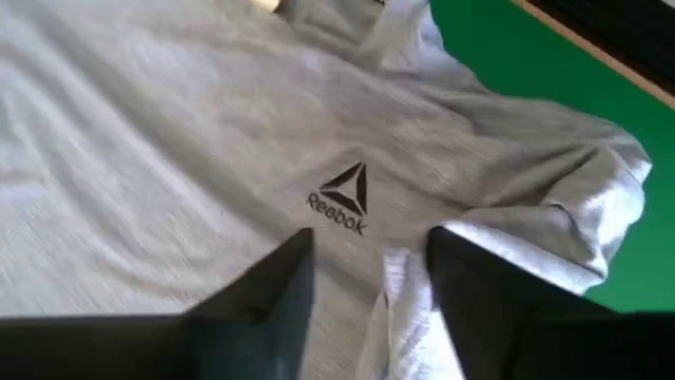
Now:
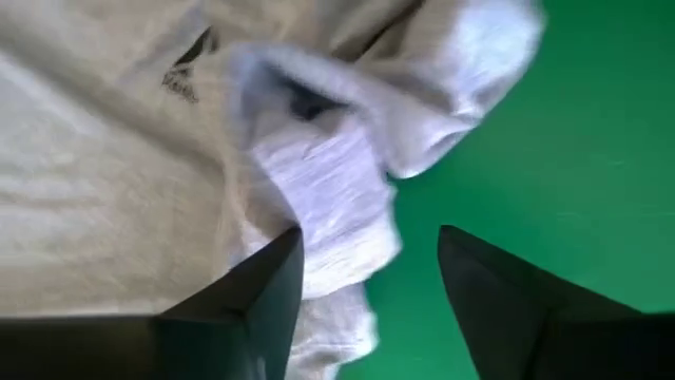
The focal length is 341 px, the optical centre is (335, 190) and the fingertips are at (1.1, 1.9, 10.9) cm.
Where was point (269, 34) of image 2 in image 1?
[421, 182]
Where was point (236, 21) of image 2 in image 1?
[391, 166]
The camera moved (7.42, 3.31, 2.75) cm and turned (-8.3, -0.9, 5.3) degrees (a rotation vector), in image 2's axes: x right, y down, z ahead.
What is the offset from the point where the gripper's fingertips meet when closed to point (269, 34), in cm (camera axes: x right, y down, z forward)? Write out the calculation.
Same point in image 1: (421, 182)
Lens distortion: small
Corrected for the turn = (421, 182) rotated by (8.3, 0.9, -5.3) degrees = (425, 124)
Disparity in x = 425 - 269 = 156 px
Pixels from centre = 425 - 335 = 90 px
Depth = (focal length * move right - pixels from centre * move ahead) / disparity = (341 * 7.42 - 90 * 2.75) / 156 = (2530.22 - 247.5) / 156 = 2282.72 / 156 = 14.6 cm
Right of the camera = (x - centre x) * depth / focal length = (269 - 335) * 14.6 / 341 = -2.8 cm
Down from the camera = (y - centre y) * depth / focal length = (34 - 190) * 14.6 / 341 = -6.7 cm
From the fingertips = (right, down, depth) - fingertips = (-2.8, -6.7, 14.6) - (1.1, 1.9, 10.9) = (-3.9, -8.6, 3.7) cm
Would closing now pinch that exact spot? no
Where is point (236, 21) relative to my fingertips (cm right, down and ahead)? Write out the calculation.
Same point in image 1: (391, 166)
Lens distortion: small
Corrected for the turn = (391, 166) rotated by (8.3, 0.9, -5.3) degrees = (393, 110)
Disparity in x = 393 - 236 = 157 px
Pixels from centre = 393 - 335 = 58 px
Depth = (focal length * move right - pixels from centre * move ahead) / disparity = (341 * 7.42 - 58 * 2.75) / 157 = (2530.22 - 159.5) / 157 = 2370.72 / 157 = 15.1 cm
Right of the camera = (x - centre x) * depth / focal length = (236 - 335) * 15.1 / 341 = -4.4 cm
Down from the camera = (y - centre y) * depth / focal length = (21 - 190) * 15.1 / 341 = -7.5 cm
From the fingertips = (right, down, depth) - fingertips = (-4.4, -7.5, 15.1) - (1.1, 1.9, 10.9) = (-5.5, -9.4, 4.2) cm
Would closing now pinch that exact spot? no
